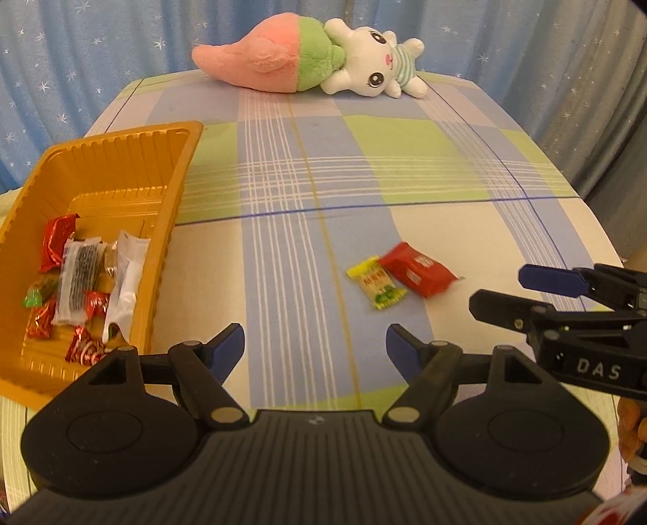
Query: Tell me how wide the large red packet at 416,270 is.
1) 2 centimeters 2) 1 centimeter 3) 3 centimeters 4) 5 centimeters
Result: 3
Query: How far does the large red packet at 416,270 lie from the point of view of this shot?
1) 112 centimeters 2) 11 centimeters 3) 23 centimeters 4) 51 centimeters
Result: 3
Query: What's the camera depth reading for the orange tray at 124,179?
1) 28 centimeters 2) 11 centimeters 3) 17 centimeters 4) 45 centimeters
Result: 1
Query: Distance, the orange tray at 124,179 to the large red packet at 416,270?
1) 15 centimeters 2) 31 centimeters
Result: 2
